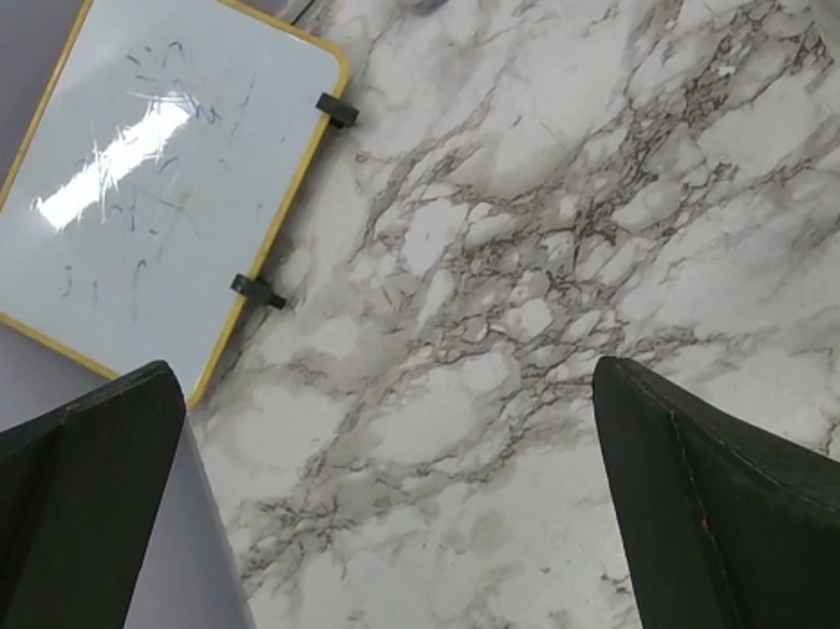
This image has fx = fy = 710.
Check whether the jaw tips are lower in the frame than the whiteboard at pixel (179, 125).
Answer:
Yes.
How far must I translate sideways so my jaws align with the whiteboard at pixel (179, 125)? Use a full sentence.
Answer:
Compared with the fingertips, the whiteboard at pixel (179, 125) sits off to the side by 17.1 cm left.
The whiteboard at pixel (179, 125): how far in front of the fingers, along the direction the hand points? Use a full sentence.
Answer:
The along-axis distance from the fingertips to the whiteboard at pixel (179, 125) works out to 35.3 cm.
